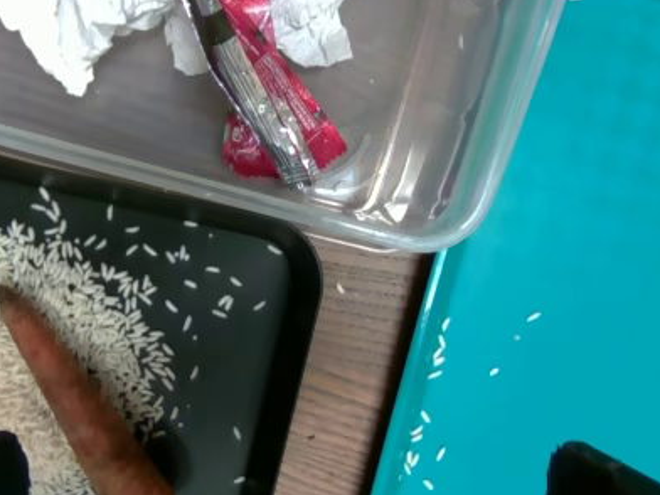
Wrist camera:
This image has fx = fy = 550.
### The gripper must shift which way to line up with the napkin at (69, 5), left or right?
left

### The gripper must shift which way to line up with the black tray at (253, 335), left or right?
left

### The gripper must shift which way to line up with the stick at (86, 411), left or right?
left

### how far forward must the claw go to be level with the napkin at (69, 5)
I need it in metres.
0.149

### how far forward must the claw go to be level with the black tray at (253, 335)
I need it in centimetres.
14.4

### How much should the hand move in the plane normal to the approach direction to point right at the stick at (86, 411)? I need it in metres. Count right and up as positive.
(-0.086, -0.083)

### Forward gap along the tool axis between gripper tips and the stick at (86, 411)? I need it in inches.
4.3

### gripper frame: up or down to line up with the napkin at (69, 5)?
up

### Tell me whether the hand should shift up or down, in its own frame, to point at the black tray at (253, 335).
down

